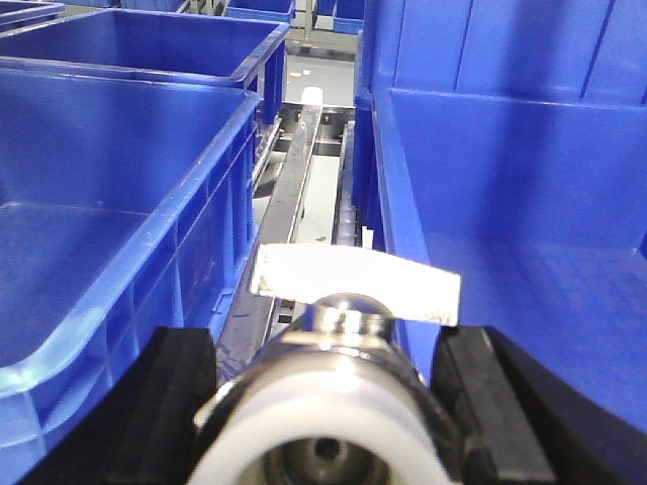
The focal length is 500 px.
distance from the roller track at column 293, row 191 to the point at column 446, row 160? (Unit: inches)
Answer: I get 8.6 in.
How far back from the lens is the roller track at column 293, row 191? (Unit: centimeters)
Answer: It's about 70.2 cm away.
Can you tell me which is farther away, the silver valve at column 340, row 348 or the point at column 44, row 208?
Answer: The point at column 44, row 208 is the more distant one.
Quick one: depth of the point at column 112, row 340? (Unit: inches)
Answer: I'd estimate 9.3 in.
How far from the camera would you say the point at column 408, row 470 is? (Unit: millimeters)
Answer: Roughly 78 mm from the viewpoint.
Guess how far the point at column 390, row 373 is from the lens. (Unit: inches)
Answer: That's 3.8 in.
